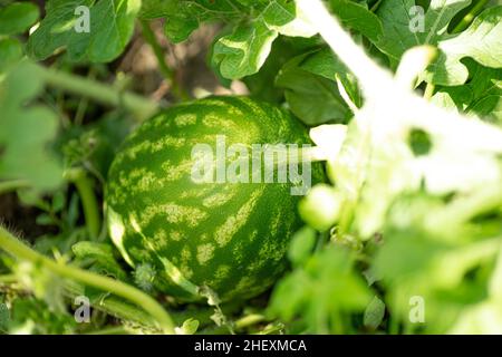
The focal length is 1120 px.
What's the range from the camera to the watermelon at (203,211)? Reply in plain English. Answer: 92.0 centimeters, roughly.
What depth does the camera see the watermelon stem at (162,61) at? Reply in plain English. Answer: The watermelon stem at (162,61) sits about 109.6 centimeters away.
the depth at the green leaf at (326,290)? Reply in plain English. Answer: I'd say 67.0 centimeters.
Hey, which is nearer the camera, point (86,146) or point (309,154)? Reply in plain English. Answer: Looks like point (309,154).
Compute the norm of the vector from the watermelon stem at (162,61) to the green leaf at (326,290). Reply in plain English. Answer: Close to 48.1 centimeters.
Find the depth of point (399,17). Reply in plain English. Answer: Roughly 92.7 centimeters.
